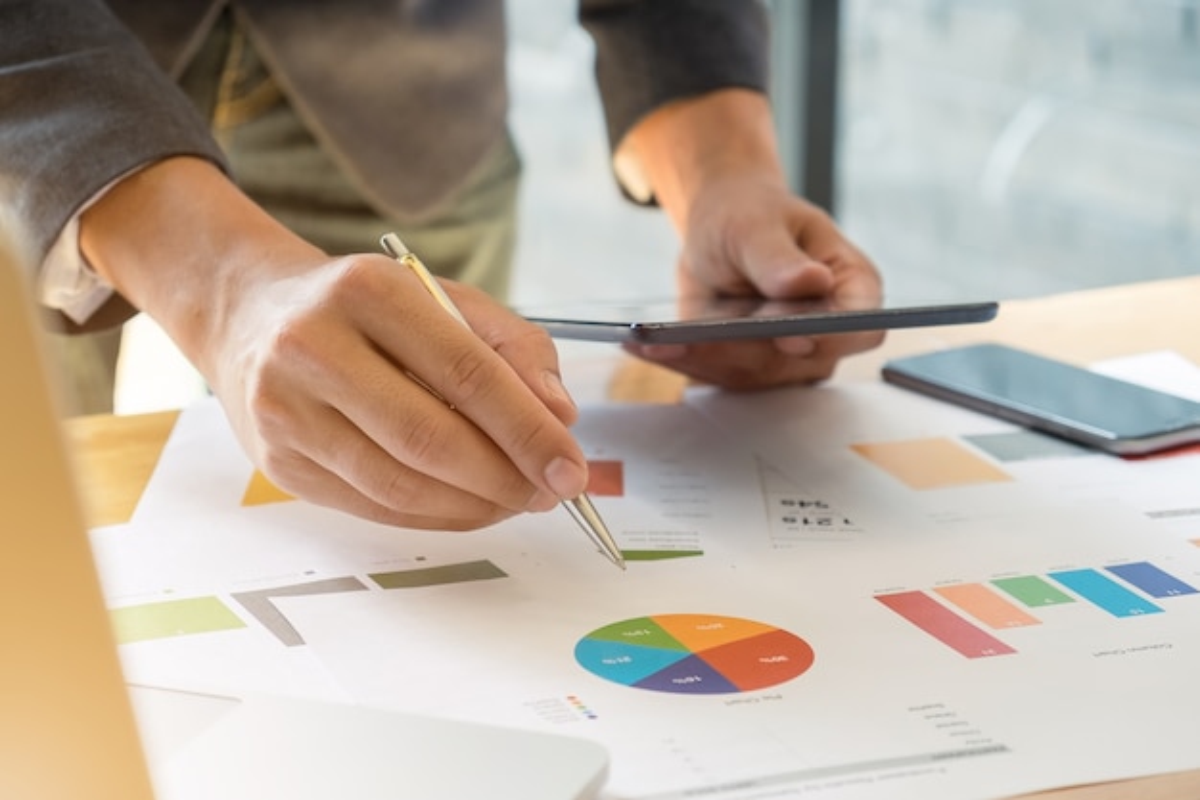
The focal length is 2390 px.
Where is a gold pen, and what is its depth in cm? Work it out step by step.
Location: (445, 300)
Edge pixels: (392, 235), (622, 568)
Apparent size = sqrt((622 - 392)^2 + (568 - 235)^2) = 405 px
True size: about 13.6 cm
Depth = focal length * true size / apparent size = 2390 * 13.6 / 405 = 80.3 cm
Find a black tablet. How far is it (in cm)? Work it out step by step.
Location: (742, 317)
Edge pixels: (520, 313), (995, 313)
Apparent size = 995 - 520 = 475 px
True size: about 17.5 cm
Depth = focal length * true size / apparent size = 2390 * 17.5 / 475 = 88.1 cm
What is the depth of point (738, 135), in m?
1.147
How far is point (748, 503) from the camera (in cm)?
87.1
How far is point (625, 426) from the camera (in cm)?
97.5
